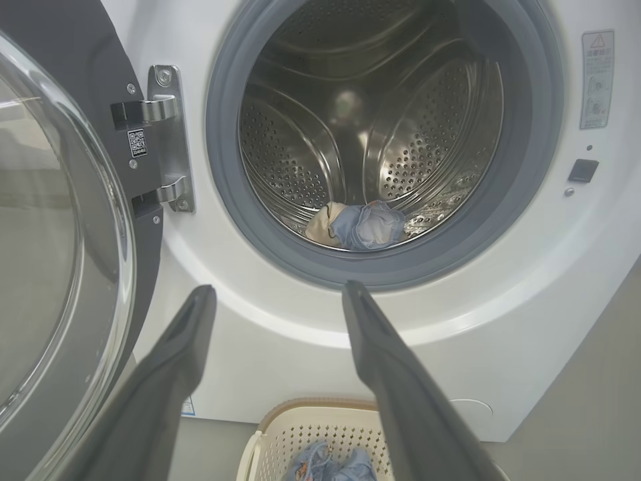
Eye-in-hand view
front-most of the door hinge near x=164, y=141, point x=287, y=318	the door hinge near x=164, y=141
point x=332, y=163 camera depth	67.2 centimetres
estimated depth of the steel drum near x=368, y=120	65.0 centimetres
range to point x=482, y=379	45.8 centimetres
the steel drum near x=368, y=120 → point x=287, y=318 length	42.4 centimetres
